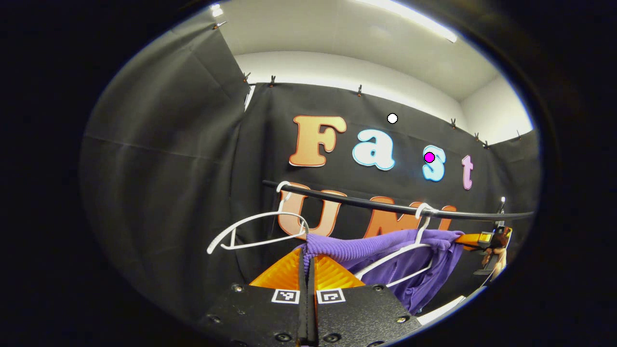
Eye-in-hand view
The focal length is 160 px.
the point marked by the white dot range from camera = 0.723 m.
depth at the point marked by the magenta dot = 0.654 m.
